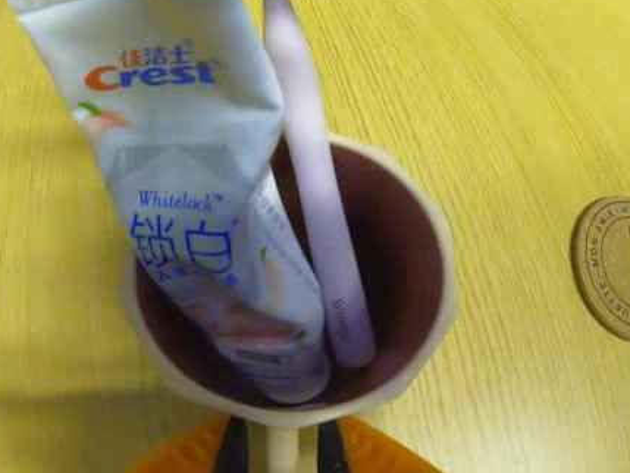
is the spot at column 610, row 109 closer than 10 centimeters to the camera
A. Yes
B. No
B. No

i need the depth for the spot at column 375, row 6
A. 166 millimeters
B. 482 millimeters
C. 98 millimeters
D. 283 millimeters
D. 283 millimeters

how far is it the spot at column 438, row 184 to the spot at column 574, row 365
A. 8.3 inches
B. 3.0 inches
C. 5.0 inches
C. 5.0 inches

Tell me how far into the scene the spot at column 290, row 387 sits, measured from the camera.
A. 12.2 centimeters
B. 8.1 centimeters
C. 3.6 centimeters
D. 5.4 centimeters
A. 12.2 centimeters

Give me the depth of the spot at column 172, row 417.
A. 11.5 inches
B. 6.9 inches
B. 6.9 inches

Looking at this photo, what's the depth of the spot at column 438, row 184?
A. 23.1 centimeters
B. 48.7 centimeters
A. 23.1 centimeters

